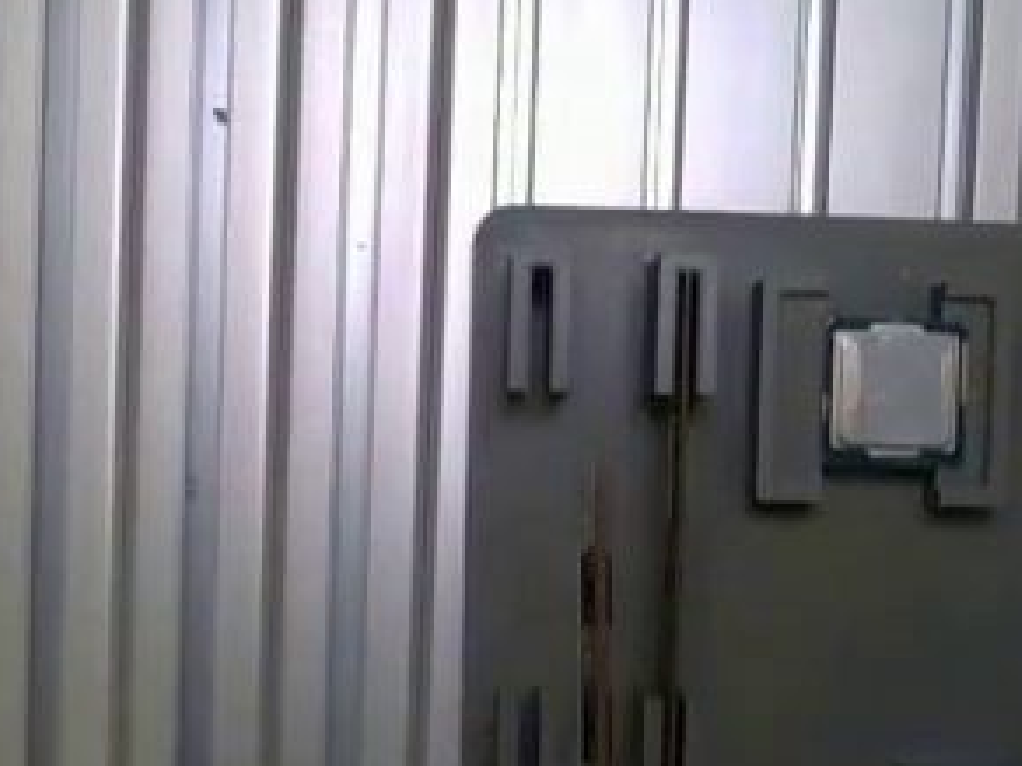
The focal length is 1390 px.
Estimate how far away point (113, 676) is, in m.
0.36
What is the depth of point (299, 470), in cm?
36.3
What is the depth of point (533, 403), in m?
0.36
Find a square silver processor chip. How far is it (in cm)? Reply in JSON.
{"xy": [894, 372], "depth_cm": 34.7}
